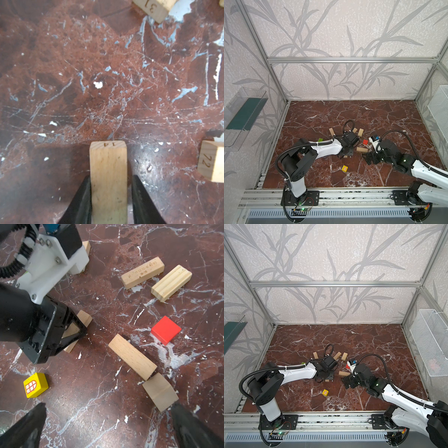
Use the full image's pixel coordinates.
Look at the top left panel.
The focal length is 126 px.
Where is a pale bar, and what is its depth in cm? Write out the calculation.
Pixel: (108, 158)
Edge pixels: (90, 183), (127, 181)
Apparent span = √((127 − 90)² + (183 − 181)²) = 37 px
Physical span ≈ 2.5 cm
Depth = focal length × physical span ÷ apparent span = 126 × 2.5 ÷ 37 = 8.5 cm
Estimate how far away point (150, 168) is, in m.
0.10
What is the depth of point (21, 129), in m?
0.09
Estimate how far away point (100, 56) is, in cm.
9.0
